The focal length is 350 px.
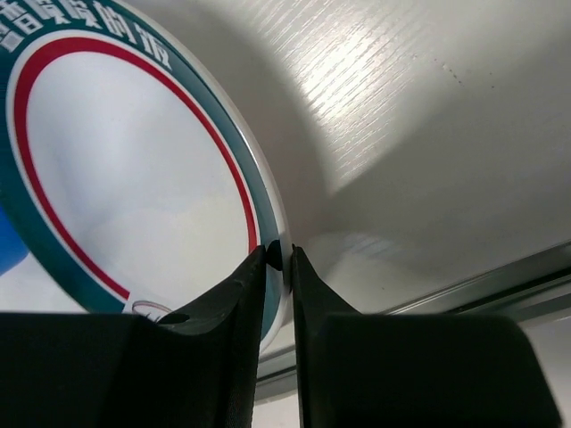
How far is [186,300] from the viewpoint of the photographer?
0.684 feet

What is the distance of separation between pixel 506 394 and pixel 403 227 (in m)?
0.111

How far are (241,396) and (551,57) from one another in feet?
0.402

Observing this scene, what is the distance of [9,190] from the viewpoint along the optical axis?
0.202 m

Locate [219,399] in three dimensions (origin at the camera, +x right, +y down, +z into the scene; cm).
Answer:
(-1.4, 3.5, 6.4)

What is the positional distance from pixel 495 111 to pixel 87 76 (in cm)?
16.2

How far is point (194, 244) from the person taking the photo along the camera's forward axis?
184 millimetres

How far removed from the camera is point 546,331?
0.127 m

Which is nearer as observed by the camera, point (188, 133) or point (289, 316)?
point (188, 133)

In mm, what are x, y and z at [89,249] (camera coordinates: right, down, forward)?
(-129, 24, 220)

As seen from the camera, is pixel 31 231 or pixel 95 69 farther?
pixel 31 231

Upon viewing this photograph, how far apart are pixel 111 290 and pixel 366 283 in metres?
0.165

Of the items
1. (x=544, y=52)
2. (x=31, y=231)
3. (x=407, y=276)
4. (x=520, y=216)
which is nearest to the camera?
(x=544, y=52)

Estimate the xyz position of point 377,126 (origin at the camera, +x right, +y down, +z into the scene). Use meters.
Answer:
(0.030, -0.030, 0.125)

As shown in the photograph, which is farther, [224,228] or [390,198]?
[224,228]

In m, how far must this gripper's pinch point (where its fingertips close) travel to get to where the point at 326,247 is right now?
0.022

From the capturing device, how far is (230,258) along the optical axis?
178mm

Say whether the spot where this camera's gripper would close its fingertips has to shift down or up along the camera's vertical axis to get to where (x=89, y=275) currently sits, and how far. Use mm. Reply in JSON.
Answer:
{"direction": "down", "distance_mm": 22}

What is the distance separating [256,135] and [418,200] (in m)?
0.069

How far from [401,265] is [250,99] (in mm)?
91

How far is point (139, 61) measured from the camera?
0.446 feet

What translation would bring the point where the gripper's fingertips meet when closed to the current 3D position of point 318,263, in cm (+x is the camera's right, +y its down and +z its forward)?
(1.7, 0.5, 1.3)

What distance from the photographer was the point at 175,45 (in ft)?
0.400

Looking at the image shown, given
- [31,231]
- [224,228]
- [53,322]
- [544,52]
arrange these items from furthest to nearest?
[31,231] → [224,228] → [544,52] → [53,322]

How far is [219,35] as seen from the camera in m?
0.132

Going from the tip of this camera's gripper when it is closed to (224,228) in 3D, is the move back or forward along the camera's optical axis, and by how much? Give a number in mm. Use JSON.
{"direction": "forward", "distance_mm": 20}

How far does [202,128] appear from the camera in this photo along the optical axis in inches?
5.59
